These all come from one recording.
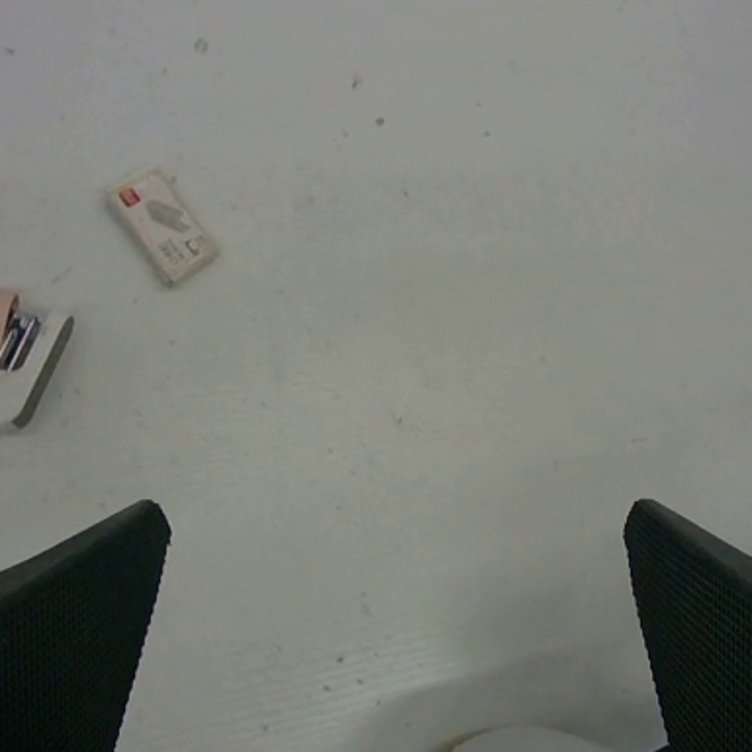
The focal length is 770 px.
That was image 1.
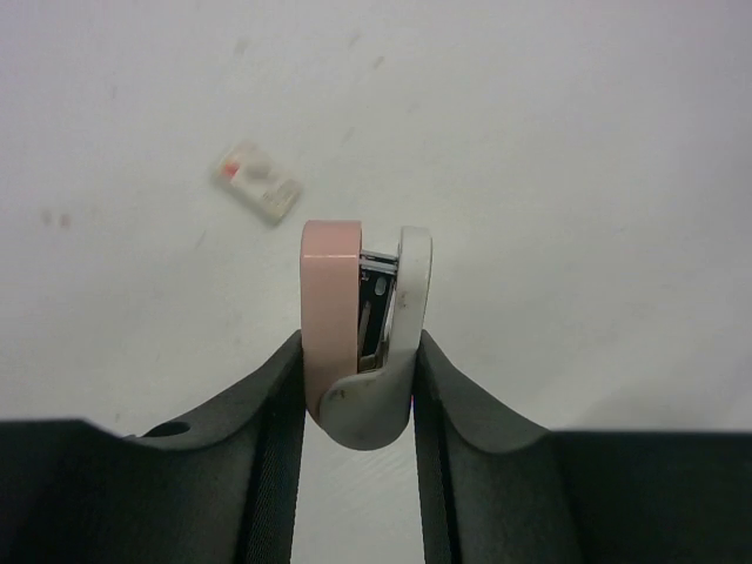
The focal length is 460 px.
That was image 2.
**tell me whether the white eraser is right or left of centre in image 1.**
Left.

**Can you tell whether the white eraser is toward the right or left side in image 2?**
Left.

